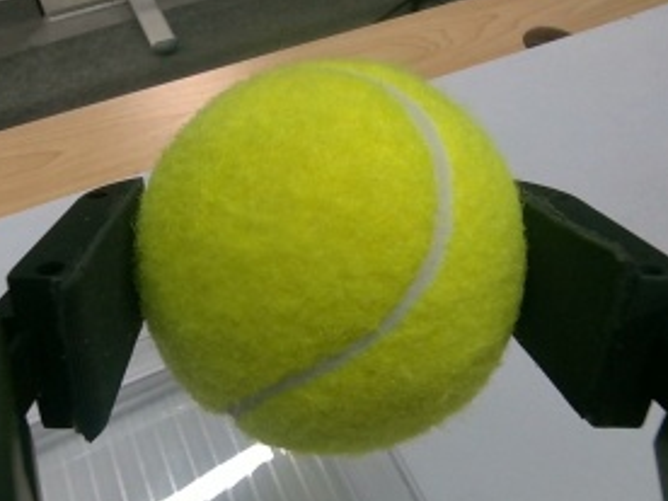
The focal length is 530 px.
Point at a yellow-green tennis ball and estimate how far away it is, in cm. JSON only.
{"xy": [332, 221], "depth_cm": 7.7}
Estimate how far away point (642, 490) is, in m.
0.23
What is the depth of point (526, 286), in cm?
9.9
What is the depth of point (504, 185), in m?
0.09
